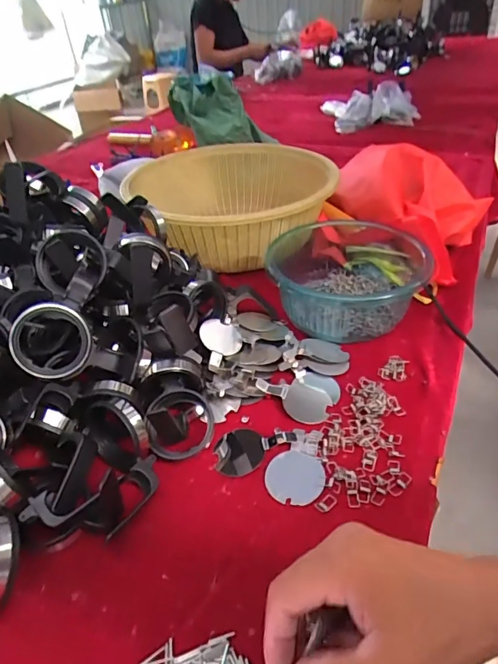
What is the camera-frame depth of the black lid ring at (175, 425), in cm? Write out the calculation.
Edges: (179, 388), (179, 461)
True span across the line of sight ≈ 7.5 cm
Apparent span = 461 - 388 = 73 px
Focal length ≈ 450 px
Distance = focal length * true span / apparent span = 450 * 7.5 / 73 = 46.2 cm
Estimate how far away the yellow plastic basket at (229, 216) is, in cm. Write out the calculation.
Edges: (120, 189), (336, 189)
True span across the line of sight ≈ 38.4 cm
Apparent span = 336 - 120 = 216 px
Distance = focal length * true span / apparent span = 450 * 38.4 / 216 = 80.0 cm
